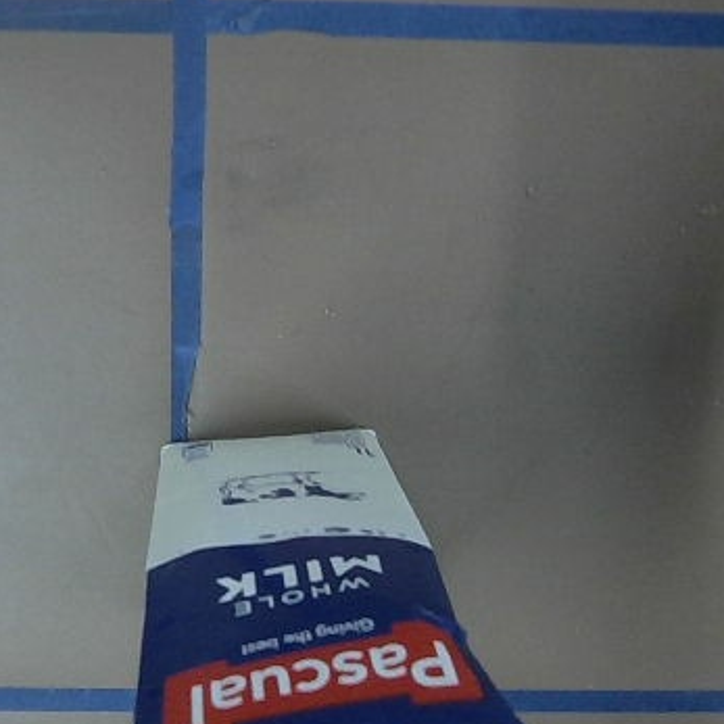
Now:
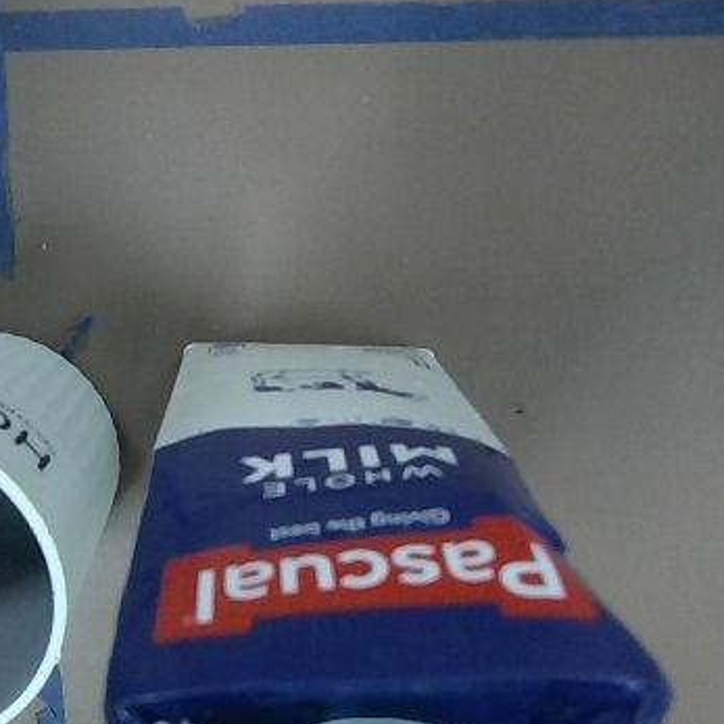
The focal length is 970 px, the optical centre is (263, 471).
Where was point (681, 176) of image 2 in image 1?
[19, 153]
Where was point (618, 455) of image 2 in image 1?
[6, 407]
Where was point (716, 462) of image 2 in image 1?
[97, 416]
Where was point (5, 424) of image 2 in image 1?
out of view
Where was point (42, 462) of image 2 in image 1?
out of view
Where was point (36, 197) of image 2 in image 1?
out of view
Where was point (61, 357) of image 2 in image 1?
out of view
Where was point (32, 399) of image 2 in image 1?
out of view
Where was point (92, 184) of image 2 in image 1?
out of view
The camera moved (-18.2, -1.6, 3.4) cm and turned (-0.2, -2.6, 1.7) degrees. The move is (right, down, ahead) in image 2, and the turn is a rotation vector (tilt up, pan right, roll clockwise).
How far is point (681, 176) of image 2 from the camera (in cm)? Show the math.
In image 1: (19, 153)
Lens distortion: small
Without the rotation = (19, 153) rotated by (0.2, 2.6, -1.7) degrees = (56, 159)
Shift in x = 56 - 681 = -625 px
Pixels from centre = 56 - 263 = -207 px
Depth = (focal length * move right - pixels from centre * move ahead) / shift = (970 * (-18.2) - (-207) * 3.4) / (-625) = (-17654 - (-703.8)) / (-625) = -16950.2 / (-625) = 27.1 cm
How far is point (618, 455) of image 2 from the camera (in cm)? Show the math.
In image 1: (6, 407)
Lens distortion: small
Without the rotation = (6, 407) rotated by (0.2, 2.6, -1.7) degrees = (51, 411)
Shift in x = 51 - 618 = -567 px
Pixels from centre = 51 - 263 = -212 px
Depth = (focal length * move right - pixels from centre * move ahead) / shift = (970 * (-18.2) - (-212) * 3.4) / (-567) = (-17654 - (-720.8)) / (-567) = -16933.2 / (-567) = 29.9 cm
